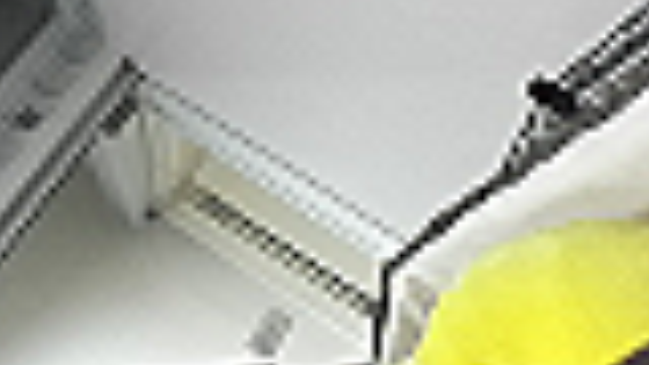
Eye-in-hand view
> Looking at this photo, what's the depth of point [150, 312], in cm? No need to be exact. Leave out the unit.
286
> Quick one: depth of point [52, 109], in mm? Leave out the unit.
1571
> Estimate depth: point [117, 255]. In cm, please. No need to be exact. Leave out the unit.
290
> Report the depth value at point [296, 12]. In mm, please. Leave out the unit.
1094
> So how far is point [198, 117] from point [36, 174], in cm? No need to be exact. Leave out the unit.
38
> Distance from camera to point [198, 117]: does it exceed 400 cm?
no
